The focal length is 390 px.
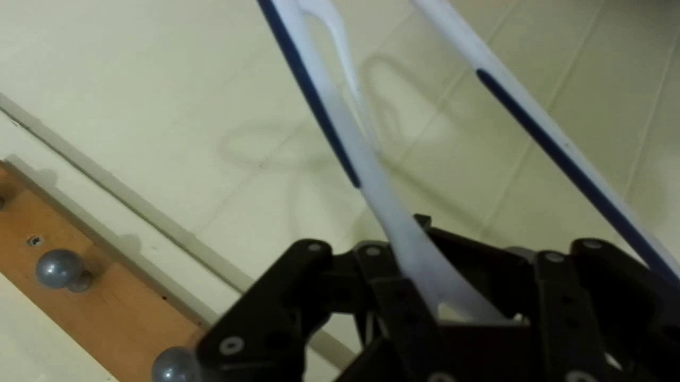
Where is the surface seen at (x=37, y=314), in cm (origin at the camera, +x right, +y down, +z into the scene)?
(-17.0, 6.7, 21.7)

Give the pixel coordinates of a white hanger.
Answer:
[348,132]

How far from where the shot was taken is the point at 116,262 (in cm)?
22.0

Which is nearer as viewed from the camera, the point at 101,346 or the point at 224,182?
the point at 101,346

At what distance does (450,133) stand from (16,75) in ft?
1.23

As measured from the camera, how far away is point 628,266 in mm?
112

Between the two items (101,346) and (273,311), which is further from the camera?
(101,346)

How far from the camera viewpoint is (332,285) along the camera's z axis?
121 mm

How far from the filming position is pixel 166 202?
28.5cm

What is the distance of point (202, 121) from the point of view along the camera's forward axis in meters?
0.33

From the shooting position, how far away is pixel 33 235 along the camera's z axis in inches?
8.91

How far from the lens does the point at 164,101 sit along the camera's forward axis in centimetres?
33.4

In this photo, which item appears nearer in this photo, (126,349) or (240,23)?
(126,349)

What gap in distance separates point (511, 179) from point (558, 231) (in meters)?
0.05

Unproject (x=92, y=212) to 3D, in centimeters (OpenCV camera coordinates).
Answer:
(-16.2, 1.2, 25.2)

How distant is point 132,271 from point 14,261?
0.07 meters

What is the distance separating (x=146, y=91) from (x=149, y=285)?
19.5cm

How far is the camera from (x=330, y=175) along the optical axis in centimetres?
30.9
